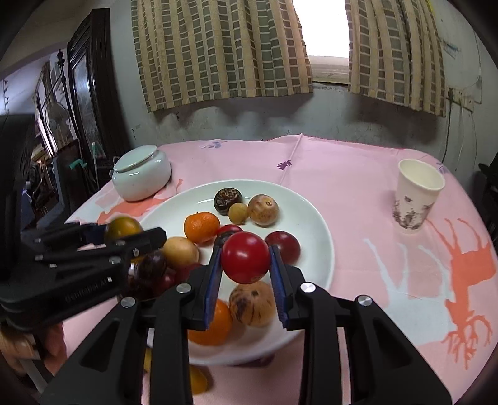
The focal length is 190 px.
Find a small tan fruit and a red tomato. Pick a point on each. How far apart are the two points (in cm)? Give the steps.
Small tan fruit: pixel (237, 212), depth: about 25.1 cm
Red tomato: pixel (244, 253), depth: about 10.3 cm
Difference in the image plane: about 1.9 cm
Depth difference = 25.1 - 10.3 = 14.8 cm
Distance = sqrt(difference in the image plane^2 + depth difference^2) = sqrt(1.9^2 + 14.8^2) = 14.9 cm
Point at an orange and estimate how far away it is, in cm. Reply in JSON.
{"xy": [217, 334], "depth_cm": 12.3}
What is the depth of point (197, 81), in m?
0.816
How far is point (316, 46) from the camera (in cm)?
60.0
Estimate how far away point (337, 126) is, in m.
0.754
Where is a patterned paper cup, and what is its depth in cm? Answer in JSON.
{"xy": [410, 192], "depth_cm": 16.4}
